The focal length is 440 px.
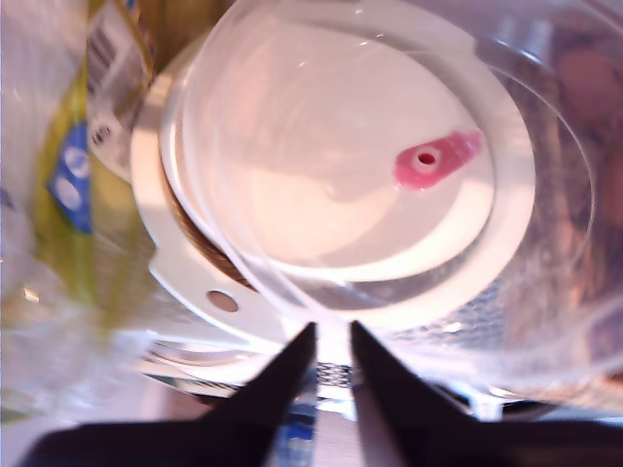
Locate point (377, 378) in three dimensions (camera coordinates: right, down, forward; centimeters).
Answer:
(1.2, 2.9, 9.5)

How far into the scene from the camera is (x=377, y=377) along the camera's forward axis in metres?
0.095

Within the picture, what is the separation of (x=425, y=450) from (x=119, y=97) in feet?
0.857

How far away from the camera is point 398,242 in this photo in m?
0.255

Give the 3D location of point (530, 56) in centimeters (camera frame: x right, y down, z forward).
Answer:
(16.0, -14.3, 34.2)

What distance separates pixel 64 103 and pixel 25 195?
0.054 meters

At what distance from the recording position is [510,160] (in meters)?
0.281

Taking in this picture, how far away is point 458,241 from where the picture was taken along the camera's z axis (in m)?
0.258

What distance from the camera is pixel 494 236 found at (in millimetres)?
258

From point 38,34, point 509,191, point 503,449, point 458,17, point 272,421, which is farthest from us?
point 458,17

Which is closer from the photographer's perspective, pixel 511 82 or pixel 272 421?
pixel 272 421

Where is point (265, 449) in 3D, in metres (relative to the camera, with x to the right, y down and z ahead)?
(-0.009, 0.034, 0.072)

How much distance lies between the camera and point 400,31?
1.095 ft

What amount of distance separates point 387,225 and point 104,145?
16.9 cm

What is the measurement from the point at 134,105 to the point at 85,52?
0.169 ft

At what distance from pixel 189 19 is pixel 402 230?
0.746 ft

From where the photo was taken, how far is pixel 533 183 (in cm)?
27.0

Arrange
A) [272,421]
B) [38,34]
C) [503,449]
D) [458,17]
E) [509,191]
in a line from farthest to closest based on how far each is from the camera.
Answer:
[458,17] → [509,191] → [38,34] → [272,421] → [503,449]

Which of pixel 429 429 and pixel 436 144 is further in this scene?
pixel 436 144

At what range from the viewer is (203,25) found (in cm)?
35.5

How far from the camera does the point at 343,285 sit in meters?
0.247

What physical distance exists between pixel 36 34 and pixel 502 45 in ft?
1.025
